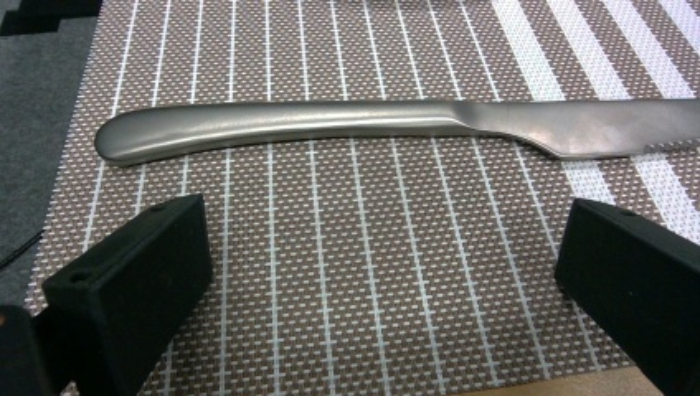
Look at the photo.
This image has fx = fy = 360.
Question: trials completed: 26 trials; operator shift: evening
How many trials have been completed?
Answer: 26 trials

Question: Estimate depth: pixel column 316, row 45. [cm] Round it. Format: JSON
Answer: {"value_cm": 13}

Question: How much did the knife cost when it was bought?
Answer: I can't tell the knife's price from the photo.

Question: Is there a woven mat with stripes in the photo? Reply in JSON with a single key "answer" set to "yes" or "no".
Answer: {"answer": "yes"}

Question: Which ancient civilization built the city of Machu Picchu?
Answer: The Inca

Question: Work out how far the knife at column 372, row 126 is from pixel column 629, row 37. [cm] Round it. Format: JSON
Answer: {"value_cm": 11}

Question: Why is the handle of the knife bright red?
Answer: It isn't red; it's silver-grey.

